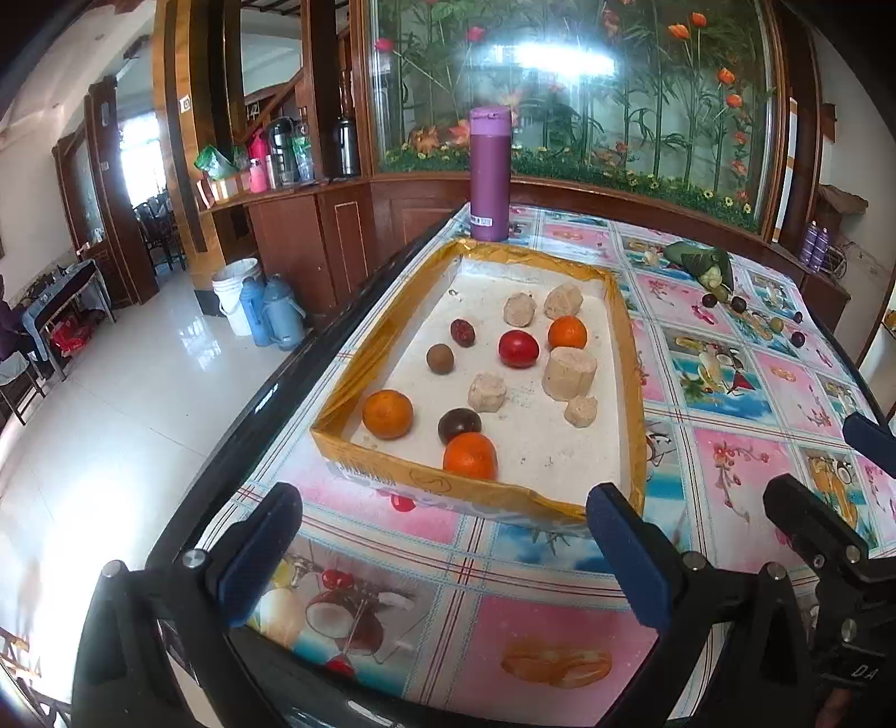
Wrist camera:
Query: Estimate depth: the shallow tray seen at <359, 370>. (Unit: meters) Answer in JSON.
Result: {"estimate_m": 0.223}
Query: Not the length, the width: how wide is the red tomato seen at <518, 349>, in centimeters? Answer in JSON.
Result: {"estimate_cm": 3.3}
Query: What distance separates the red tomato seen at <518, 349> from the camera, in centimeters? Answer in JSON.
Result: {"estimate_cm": 26.2}
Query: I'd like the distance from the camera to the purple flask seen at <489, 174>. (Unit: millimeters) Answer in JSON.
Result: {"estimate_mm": 437}
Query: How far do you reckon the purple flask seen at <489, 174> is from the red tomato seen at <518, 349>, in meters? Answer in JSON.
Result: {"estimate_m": 0.333}
